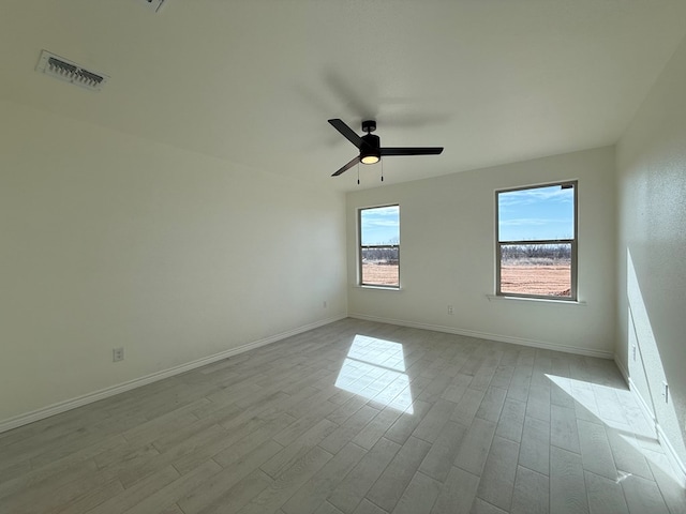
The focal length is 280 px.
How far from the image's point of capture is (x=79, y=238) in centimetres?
249

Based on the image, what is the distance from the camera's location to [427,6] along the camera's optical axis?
4.65ft

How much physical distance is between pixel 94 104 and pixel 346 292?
440 centimetres

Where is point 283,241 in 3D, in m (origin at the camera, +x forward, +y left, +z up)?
(4.34, 0.94, 0.24)

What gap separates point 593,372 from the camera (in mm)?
2936

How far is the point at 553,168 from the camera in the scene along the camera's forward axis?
354 centimetres

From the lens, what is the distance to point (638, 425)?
6.75ft

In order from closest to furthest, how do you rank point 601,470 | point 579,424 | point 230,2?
point 230,2 → point 601,470 → point 579,424

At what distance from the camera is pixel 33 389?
226cm

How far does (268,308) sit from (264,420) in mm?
2032

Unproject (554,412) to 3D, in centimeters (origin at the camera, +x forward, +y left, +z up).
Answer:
(222, -171, -126)

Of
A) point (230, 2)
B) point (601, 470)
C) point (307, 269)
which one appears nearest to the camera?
point (230, 2)

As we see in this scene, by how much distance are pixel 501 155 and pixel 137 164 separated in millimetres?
4223

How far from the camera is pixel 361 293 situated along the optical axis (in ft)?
17.7

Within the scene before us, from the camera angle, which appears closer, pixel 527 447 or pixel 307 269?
pixel 527 447

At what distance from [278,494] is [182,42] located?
8.64 ft

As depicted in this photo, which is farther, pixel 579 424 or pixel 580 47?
pixel 579 424

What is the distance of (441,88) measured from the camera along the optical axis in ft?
6.89

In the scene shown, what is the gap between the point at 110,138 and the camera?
8.73ft

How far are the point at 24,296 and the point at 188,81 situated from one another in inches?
85.3

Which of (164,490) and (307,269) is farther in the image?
(307,269)

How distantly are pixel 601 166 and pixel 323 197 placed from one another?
386cm

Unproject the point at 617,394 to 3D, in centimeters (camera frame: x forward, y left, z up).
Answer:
(249, -248, -124)
